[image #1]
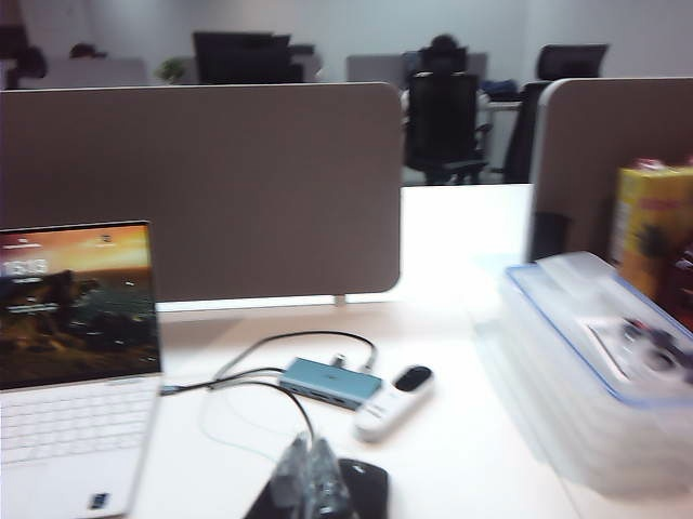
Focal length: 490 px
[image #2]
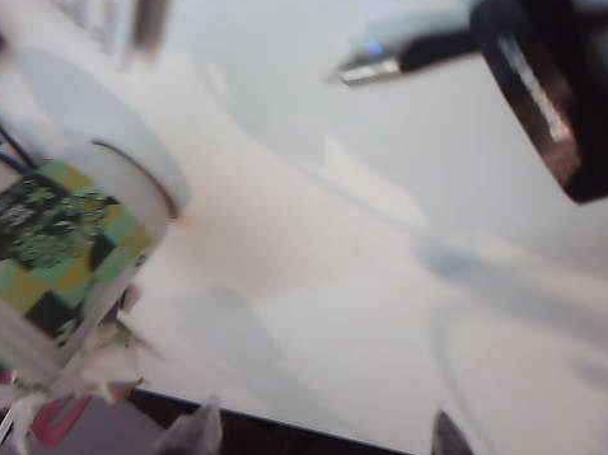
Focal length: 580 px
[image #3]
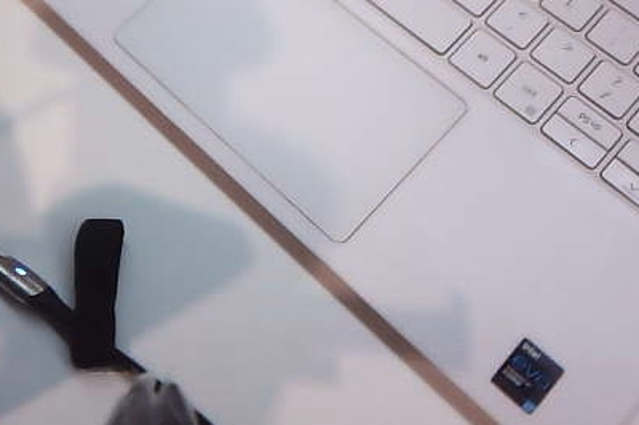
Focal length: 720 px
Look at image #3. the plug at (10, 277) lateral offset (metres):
0.062 to the left
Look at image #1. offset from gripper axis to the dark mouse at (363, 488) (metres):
0.014 to the right and 0.311 down
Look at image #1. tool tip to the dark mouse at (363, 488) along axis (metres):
0.198
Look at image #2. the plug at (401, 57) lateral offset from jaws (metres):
0.013 to the right
